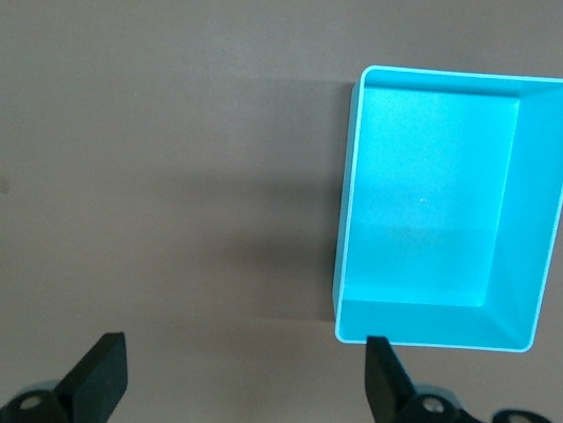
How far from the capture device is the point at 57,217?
55.8 centimetres

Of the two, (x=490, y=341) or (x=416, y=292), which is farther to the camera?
(x=416, y=292)

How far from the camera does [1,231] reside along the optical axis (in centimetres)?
56.1

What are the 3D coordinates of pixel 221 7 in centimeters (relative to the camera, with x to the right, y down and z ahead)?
(-7.5, -25.5, 49.9)

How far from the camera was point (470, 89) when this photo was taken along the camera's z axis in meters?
0.50

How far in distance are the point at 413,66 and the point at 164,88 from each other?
0.32 m

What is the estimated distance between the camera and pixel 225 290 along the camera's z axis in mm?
584

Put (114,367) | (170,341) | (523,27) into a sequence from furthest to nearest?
(170,341), (523,27), (114,367)

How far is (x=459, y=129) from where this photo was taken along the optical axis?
53.8 cm

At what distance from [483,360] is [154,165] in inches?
21.77

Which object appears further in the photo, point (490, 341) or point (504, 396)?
point (504, 396)

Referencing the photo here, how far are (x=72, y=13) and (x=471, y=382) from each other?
75.7cm

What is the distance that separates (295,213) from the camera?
1.835 feet

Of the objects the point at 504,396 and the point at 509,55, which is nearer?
the point at 509,55

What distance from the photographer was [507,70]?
52.0 centimetres

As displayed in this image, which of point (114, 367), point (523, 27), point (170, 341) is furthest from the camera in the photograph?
point (170, 341)

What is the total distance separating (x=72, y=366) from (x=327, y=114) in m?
0.52

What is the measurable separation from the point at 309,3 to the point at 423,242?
1.151 ft

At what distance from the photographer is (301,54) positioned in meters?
0.51

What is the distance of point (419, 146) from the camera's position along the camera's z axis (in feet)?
1.78

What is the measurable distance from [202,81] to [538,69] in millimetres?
433

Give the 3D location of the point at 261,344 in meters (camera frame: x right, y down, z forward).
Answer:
(-0.029, 0.194, 0.603)

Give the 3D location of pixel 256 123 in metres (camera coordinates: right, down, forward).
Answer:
(-0.033, -0.115, 0.532)
